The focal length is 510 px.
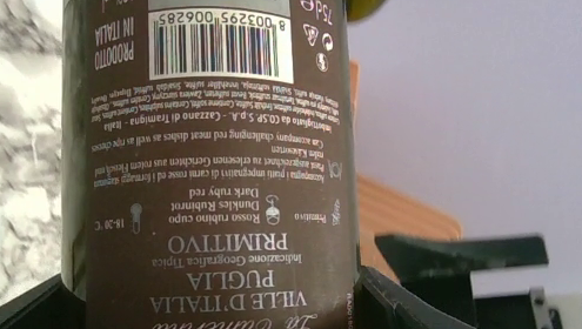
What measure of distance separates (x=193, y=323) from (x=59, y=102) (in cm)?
34.0

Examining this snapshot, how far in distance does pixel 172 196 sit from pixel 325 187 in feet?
0.108

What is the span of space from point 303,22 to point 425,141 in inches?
31.58

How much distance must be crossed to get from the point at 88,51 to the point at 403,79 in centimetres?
85.1

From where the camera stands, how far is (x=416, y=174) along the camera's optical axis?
880 mm

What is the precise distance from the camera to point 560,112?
828 millimetres

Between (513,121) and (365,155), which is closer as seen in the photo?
(513,121)

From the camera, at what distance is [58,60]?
0.377 m

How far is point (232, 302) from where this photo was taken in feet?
0.302

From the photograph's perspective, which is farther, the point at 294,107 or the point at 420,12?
the point at 420,12

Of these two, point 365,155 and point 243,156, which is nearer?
point 243,156

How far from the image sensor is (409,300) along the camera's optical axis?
11.2 centimetres

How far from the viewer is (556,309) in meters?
0.341

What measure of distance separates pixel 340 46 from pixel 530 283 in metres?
0.785

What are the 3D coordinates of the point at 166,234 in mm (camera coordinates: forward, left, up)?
(94, 24, -13)

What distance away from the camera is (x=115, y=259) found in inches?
3.72

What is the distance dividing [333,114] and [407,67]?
0.837 m

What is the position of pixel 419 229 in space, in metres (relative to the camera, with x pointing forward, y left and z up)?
(0.798, -0.195, -0.102)

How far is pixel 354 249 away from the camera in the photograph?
11.7 cm

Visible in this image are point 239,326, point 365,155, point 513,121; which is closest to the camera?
point 239,326

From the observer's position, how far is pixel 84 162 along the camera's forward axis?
0.102 m

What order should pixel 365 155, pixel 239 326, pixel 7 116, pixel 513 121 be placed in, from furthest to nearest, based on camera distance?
pixel 365 155
pixel 513 121
pixel 7 116
pixel 239 326

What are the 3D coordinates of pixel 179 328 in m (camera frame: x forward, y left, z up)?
(0.090, 0.021, -0.030)
